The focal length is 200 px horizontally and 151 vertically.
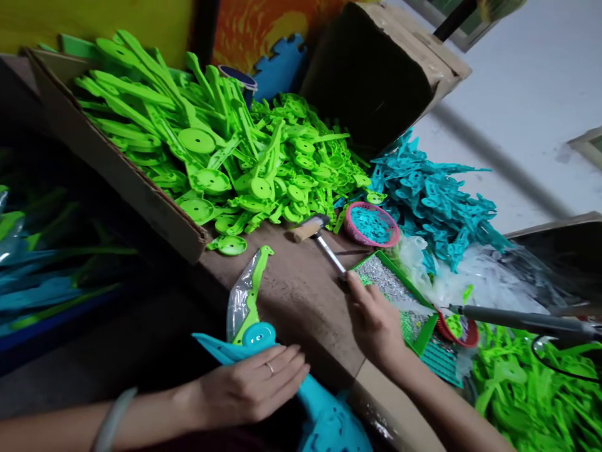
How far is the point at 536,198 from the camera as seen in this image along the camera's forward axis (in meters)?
1.456

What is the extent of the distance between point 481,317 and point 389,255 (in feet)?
0.758

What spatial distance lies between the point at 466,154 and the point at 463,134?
192 mm

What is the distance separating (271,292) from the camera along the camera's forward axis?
350 mm

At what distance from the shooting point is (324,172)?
0.435 m

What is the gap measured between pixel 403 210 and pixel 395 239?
19.8 cm

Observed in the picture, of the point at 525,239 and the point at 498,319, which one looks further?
the point at 525,239

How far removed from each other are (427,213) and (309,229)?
1.763 ft

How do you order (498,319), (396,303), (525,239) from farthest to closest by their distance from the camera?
(525,239)
(396,303)
(498,319)

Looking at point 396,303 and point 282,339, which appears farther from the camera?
point 396,303

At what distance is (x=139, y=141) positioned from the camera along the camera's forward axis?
0.951 feet

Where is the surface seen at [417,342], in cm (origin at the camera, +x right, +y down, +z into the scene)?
(24.8, 32.7, 40.1)

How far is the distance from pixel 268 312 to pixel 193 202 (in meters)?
0.251

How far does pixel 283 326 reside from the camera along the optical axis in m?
0.323

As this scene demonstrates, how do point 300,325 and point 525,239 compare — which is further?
point 525,239

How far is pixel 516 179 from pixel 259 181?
213.1 centimetres

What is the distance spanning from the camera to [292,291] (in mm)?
365

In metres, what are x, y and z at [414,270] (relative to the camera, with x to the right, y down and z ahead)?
(0.269, 0.140, 0.450)

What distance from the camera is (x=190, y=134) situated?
308 millimetres

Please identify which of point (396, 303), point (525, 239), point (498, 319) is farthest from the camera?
point (525, 239)

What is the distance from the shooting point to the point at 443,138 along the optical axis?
1493 mm

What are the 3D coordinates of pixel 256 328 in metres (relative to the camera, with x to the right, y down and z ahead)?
(-0.059, 0.186, 0.289)

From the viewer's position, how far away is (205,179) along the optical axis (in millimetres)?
313
